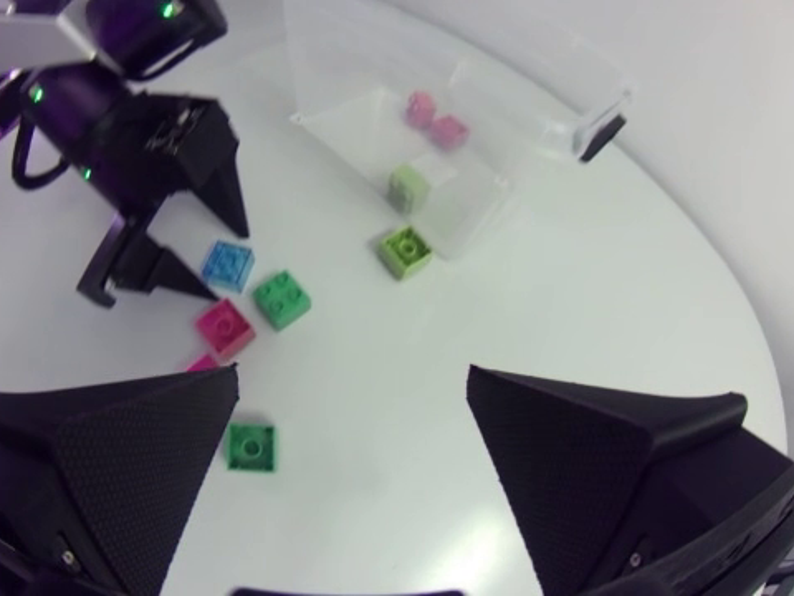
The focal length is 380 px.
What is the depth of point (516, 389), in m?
0.08
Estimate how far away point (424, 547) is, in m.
0.21
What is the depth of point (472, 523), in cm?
22.3
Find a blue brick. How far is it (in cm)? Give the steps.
Position in the image: (227, 264)
Opposite edges: (222, 288), (233, 244)
Size in the image = √((233 - 222)² + (288 - 244)²) = 45 px
Physical size ≈ 3.5 cm
Depth = focal length × physical size / size in the image = 380 × 3.5 / 45 = 29.6 cm
